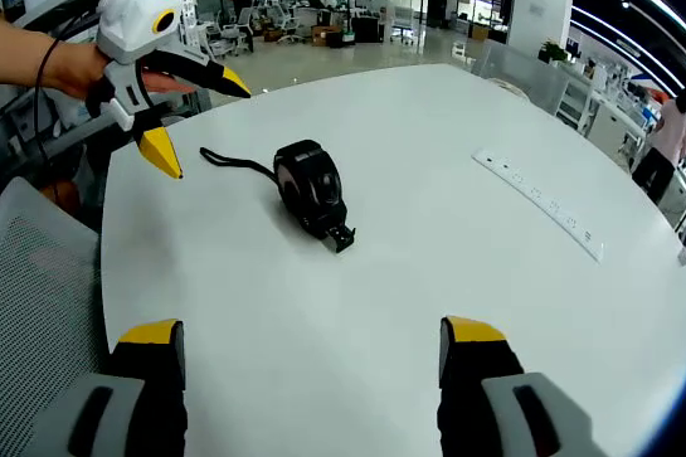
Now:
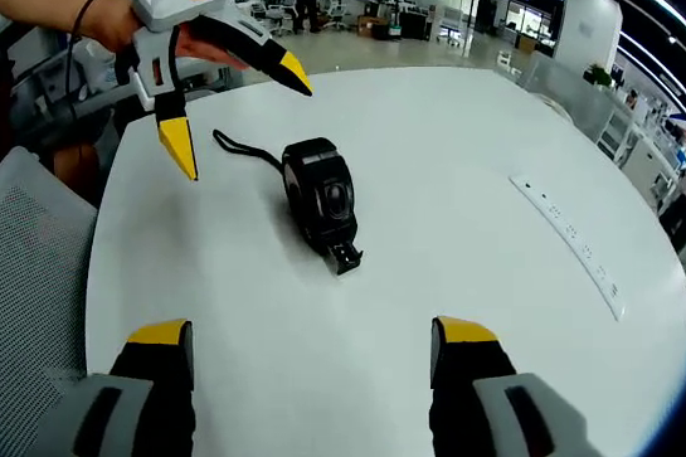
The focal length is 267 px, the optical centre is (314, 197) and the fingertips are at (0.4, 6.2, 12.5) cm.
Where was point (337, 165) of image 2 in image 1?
[325, 159]
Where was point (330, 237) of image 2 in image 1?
[326, 221]
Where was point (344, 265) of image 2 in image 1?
[341, 242]
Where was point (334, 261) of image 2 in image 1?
[332, 241]
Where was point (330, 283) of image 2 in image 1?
[330, 261]
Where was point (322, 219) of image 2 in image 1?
[318, 206]
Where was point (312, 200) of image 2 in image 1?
[308, 190]
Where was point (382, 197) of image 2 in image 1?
[364, 189]
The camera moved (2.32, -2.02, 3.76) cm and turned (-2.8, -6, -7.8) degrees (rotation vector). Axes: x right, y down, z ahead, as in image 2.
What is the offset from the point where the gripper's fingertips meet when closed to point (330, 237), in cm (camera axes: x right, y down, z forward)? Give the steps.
In image 1: (326, 221)
Lens distortion: small
Without the rotation = (326, 221) rotated by (2.8, 6, 7.8) degrees = (352, 211)
Parallax in y = 211 - 237 = -26 px
Pixels from centre = 211 - 197 = 14 px
Depth = (focal length * move down - pixels from centre * move ahead) / parallax = (267 * (-2.02) - 14 * 3.76) / (-26) = (-539.34 - 52.64) / (-26) = -591.98 / (-26) = 22.8 cm
Right of the camera = (x - centre x) * depth / focal length = (330 - 314) * 22.8 / 267 = 1.4 cm
Down from the camera = (y - centre y) * depth / focal length = (237 - 197) * 22.8 / 267 = 3.4 cm
From the fingertips = (right, down, depth) - fingertips = (1.4, 3.4, 22.8) - (0.4, 6.2, 12.5) = (1.0, -2.8, 10.3) cm
Between the fingers? no
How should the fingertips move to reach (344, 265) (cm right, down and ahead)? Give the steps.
In image 1: (341, 242)
Lens distortion: small
Without the rotation = (341, 242) rotated by (2.8, 6, 7.8) degrees = (364, 234)
Parallax in y = 234 - 265 = -31 px
Pixels from centre = 234 - 197 = 37 px
Depth = (focal length * move down - pixels from centre * move ahead) / parallax = (267 * (-2.02) - 37 * 3.76) / (-31) = (-539.34 - 139.12) / (-31) = -678.46 / (-31) = 21.9 cm
Right of the camera: about 2.6 cm
Down from the camera: about 5.7 cm
From the fingertips = (right, down, depth) - fingertips = (2.6, 5.7, 21.9) - (0.4, 6.2, 12.5) = (2.2, -0.5, 9.4) cm
Between the fingers? no
